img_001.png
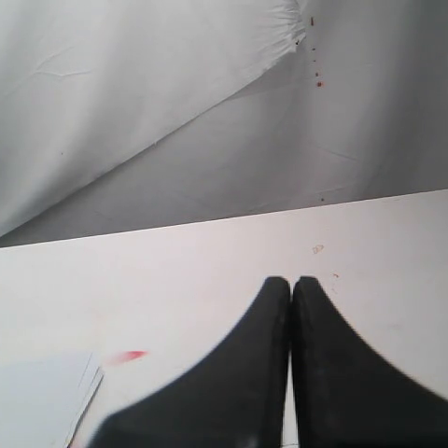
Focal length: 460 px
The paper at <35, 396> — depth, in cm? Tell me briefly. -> I'd estimate 40.4 cm.
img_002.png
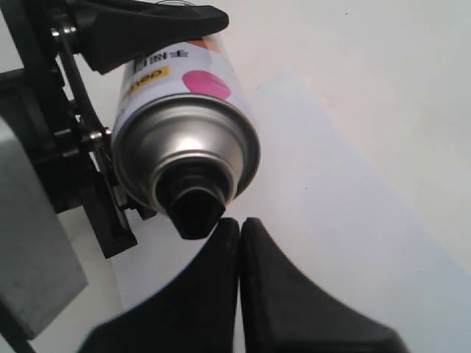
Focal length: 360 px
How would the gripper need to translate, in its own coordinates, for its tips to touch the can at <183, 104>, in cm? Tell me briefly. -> Move 2.0 cm left, 4.6 cm up and 3.5 cm forward.
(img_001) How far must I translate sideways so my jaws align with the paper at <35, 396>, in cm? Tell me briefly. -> 21.6 cm left to line up with the paper at <35, 396>.
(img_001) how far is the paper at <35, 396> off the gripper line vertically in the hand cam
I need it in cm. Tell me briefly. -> 22.3 cm down.
